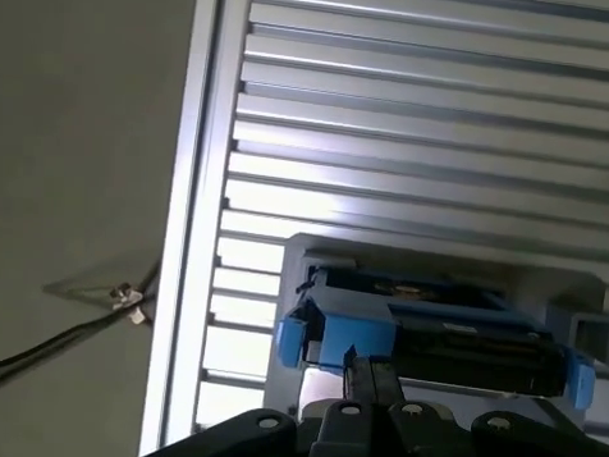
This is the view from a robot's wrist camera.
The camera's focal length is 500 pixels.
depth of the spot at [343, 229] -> 0.339 meters
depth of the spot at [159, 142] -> 1.137 meters
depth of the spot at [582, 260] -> 0.327 meters
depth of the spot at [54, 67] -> 1.150 meters
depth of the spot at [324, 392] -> 0.322 meters
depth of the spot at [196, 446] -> 0.093 meters
